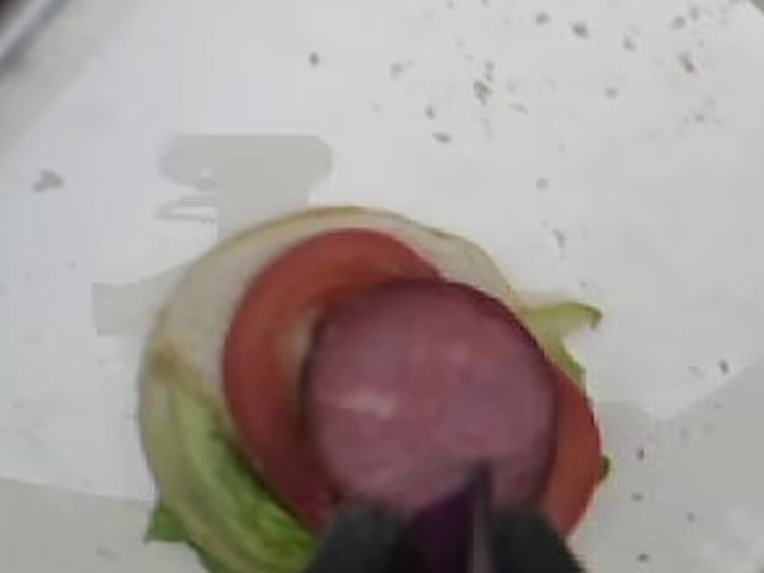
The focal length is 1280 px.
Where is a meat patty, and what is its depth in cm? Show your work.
Position in the image: (427, 385)
Edges: (304, 395), (555, 395)
Apparent span = 555 - 304 = 251 px
True span: about 5.3 cm
Distance from the camera = focal length * true span / apparent span = 1280 * 5.3 / 251 = 27.0 cm
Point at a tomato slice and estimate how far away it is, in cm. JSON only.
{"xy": [330, 268], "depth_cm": 27.8}
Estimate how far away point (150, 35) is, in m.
0.29
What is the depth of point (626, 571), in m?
0.32
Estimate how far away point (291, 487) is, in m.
0.28
